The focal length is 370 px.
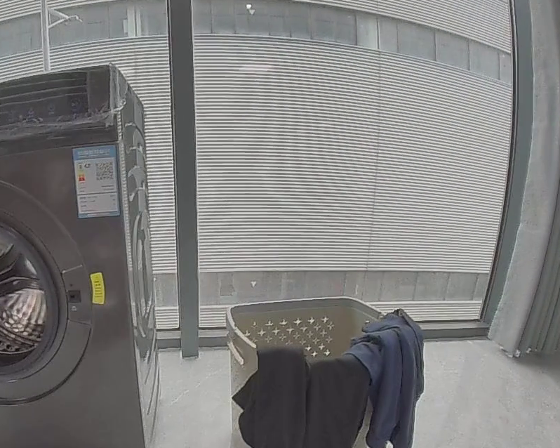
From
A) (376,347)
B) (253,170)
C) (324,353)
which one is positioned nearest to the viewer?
(376,347)

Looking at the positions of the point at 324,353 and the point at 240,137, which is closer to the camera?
the point at 324,353

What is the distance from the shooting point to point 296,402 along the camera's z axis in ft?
2.034

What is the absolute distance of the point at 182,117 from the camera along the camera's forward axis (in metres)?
1.154

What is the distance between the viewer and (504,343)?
1531mm

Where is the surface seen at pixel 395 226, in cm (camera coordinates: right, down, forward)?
(48.3, -0.3, 158.7)

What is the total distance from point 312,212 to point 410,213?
442 mm

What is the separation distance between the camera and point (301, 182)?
1452 millimetres

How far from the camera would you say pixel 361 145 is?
1.496 metres

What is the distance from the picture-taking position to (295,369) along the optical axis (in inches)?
24.88

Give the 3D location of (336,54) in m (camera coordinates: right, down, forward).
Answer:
(0.229, -0.642, 1.422)

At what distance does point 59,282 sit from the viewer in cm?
53.7

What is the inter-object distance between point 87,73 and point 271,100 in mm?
931

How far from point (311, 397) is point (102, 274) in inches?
17.66

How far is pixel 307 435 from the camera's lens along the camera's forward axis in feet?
2.111

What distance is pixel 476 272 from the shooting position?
174.9 cm

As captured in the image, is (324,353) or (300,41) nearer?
(324,353)

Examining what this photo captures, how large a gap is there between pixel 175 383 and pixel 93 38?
1.235m

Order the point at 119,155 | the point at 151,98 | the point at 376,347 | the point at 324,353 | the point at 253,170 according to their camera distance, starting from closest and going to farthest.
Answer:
the point at 119,155 → the point at 376,347 → the point at 324,353 → the point at 151,98 → the point at 253,170

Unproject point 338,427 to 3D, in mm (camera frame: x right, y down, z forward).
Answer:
(137, 398, 675)

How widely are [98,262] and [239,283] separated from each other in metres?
0.928

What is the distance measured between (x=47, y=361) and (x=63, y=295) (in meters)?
0.140

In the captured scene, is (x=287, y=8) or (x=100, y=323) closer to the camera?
(x=100, y=323)
